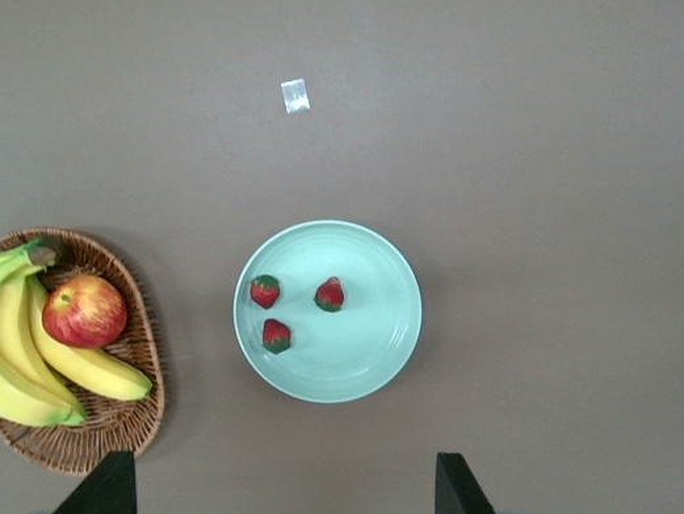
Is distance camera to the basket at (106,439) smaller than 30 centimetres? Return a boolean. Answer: false
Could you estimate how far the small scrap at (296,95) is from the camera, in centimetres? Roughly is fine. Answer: 52 centimetres
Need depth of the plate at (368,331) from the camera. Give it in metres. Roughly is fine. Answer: 0.56 metres
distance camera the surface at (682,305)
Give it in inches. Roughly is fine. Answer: 22 inches
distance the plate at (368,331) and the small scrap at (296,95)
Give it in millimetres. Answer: 261 millimetres
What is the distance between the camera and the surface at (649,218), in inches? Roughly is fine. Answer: 22 inches
